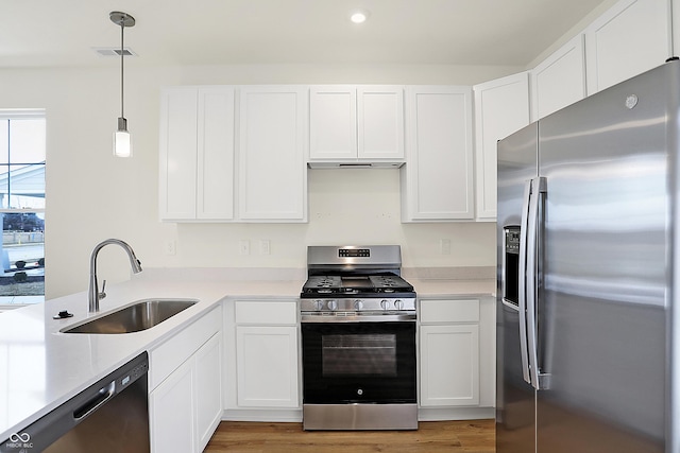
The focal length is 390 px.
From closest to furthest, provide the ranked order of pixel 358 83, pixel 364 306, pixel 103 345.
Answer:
pixel 103 345 < pixel 364 306 < pixel 358 83

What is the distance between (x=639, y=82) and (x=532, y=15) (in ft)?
5.33

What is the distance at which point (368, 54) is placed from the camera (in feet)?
9.57

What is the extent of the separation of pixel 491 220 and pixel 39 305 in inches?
109

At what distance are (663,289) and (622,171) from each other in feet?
1.10

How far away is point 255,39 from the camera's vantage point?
267 cm

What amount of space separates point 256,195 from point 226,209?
0.23 m

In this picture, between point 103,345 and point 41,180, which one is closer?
point 103,345

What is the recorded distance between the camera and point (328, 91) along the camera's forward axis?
2.79 metres

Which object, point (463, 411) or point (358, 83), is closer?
point (463, 411)

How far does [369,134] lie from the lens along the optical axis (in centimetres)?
279

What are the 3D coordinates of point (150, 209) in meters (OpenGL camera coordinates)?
(-1.51, 0.14, -3.13)

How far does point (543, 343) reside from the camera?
4.74 ft

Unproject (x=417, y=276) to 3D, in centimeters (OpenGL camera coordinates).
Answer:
(61, -39, -311)

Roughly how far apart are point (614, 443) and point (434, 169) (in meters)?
1.96

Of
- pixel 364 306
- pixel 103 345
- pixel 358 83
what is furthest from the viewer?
pixel 358 83

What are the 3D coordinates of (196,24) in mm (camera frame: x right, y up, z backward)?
(-904, 1267, -2475)

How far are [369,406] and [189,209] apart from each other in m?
1.80

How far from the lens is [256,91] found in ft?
9.22

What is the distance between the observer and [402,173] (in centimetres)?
302

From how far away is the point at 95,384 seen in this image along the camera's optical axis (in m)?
1.18

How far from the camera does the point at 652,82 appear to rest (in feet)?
3.35
